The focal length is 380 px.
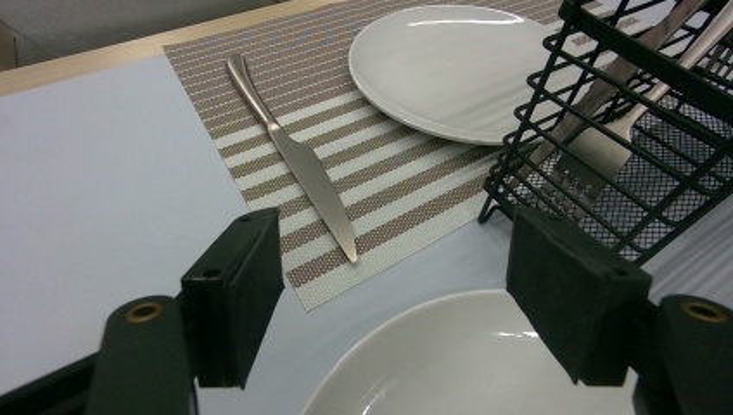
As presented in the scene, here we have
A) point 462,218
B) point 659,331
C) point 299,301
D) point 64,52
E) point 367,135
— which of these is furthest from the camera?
point 64,52

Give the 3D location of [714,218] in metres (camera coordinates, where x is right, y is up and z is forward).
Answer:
(0.223, -0.006, 0.237)

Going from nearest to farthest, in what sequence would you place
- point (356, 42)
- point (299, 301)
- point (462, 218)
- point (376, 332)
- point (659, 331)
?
point (659, 331)
point (376, 332)
point (299, 301)
point (462, 218)
point (356, 42)

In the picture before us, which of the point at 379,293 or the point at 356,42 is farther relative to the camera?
the point at 356,42

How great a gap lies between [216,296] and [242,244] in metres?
0.01

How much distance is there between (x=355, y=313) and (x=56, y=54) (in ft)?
6.57

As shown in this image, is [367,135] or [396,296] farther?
[367,135]

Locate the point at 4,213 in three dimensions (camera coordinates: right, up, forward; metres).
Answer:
(-0.221, -0.003, 0.227)

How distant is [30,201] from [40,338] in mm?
100

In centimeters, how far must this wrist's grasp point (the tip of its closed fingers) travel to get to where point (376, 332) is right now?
6.6

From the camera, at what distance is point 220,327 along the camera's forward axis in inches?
2.63

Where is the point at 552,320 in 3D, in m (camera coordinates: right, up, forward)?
(0.041, -0.024, 0.081)

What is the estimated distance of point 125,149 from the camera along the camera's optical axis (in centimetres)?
26.3

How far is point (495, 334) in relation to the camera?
0.17 metres

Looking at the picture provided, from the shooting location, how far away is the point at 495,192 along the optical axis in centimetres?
20.6

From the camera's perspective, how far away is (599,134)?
0.16m

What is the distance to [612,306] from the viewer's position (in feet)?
0.22

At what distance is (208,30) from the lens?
0.38m

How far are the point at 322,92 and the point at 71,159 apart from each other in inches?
7.30

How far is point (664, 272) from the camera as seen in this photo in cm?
21.2

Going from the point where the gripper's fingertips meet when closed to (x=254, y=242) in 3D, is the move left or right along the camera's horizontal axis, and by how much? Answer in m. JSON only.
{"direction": "left", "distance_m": 0.033}

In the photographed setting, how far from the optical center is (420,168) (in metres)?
0.26

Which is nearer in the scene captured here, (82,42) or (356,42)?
(356,42)

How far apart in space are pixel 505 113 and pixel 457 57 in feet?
0.27

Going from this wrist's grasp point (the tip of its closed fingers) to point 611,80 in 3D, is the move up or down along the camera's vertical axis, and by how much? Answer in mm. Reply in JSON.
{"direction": "up", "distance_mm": 53}

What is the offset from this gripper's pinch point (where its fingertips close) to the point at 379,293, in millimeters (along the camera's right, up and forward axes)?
(-2, -37, 86)

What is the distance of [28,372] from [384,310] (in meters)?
0.17
